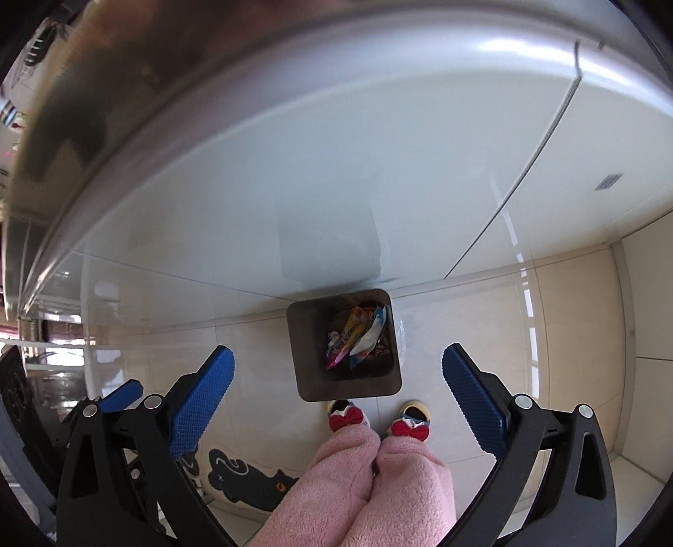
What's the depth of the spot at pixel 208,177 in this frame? 11.0 cm
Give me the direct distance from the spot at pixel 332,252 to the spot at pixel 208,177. 18.1 cm
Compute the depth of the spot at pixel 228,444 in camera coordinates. 82.8 cm
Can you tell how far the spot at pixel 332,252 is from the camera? 27.9 cm
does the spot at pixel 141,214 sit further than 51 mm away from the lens yes
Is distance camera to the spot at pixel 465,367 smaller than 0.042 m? no
